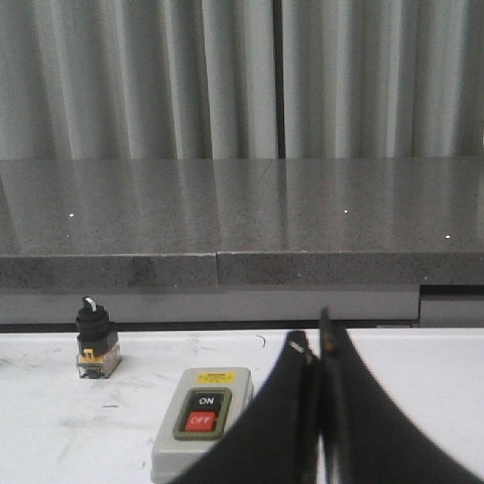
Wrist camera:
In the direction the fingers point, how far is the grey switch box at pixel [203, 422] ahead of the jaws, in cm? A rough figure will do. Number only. 17
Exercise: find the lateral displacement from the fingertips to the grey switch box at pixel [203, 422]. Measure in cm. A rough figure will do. left 8
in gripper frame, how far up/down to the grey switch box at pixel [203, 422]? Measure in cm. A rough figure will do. down 17
